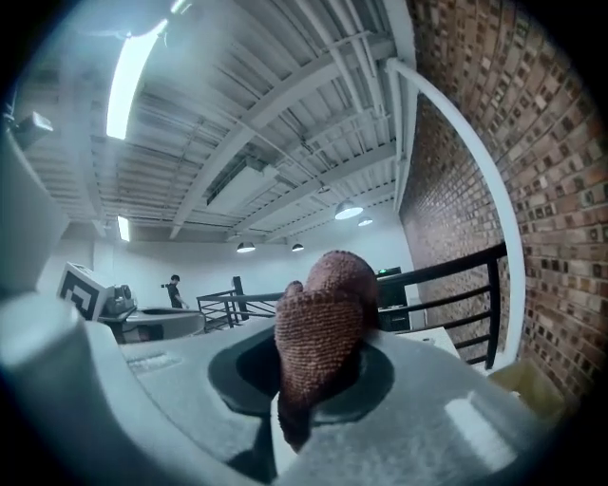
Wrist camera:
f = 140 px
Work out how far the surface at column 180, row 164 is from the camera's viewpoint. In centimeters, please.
~160 centimeters
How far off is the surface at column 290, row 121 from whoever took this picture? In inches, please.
~59 inches
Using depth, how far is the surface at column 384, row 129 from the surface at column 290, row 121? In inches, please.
~60 inches
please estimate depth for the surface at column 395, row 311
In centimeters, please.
~80 centimeters
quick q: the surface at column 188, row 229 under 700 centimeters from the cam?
yep
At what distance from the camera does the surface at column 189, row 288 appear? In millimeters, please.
~3396 millimeters
